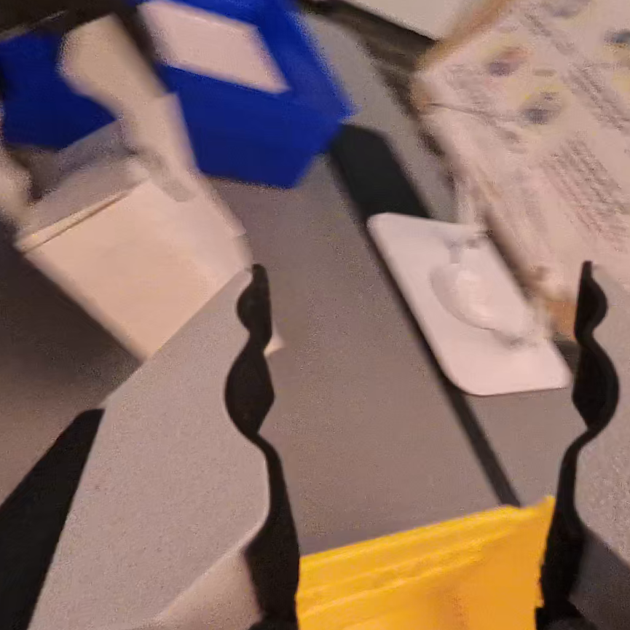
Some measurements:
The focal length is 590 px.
(1) distance the white mailer box located at (124,251) and the blue bin located at (253,100)
(in centimetres)
Solution: roughly 24.7 centimetres
(2) In this picture, how far from the camera is the point at (385,98) in centimetres?
Solution: roughly 82.7 centimetres
(3) Guess how far the white mailer box located at (124,251) is from the lens. (in centimetres)
Solution: roughly 27.3 centimetres
(4) Distance of the point at (398,369) relative to the point at (506,84) in centimetres?
Solution: roughly 25.5 centimetres
(5) How far into the scene is the blue bin located at (253,100), counting from the camera in centimetres?
Solution: roughly 47.4 centimetres
(6) What's the range from the camera to the point at (325,577) in centimetres?
Solution: roughly 25.0 centimetres
(7) Tell me how far it is between the point at (370,562) and the point at (16,513). (in centimetres)
Solution: roughly 20.6 centimetres
